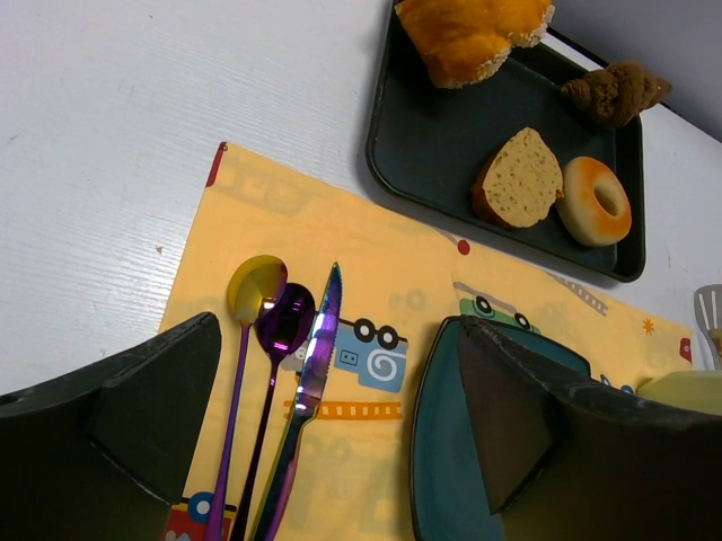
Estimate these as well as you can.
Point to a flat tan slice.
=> 517,178
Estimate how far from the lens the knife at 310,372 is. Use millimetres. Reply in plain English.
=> Roughly 322 millimeters.
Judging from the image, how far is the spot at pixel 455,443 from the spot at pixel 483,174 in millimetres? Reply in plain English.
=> Somewhere around 237 millimeters.
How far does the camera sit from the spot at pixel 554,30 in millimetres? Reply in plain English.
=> That's 553 millimeters.
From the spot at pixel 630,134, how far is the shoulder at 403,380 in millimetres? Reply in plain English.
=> No shoulder in view, so I can't say.
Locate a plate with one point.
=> 440,451
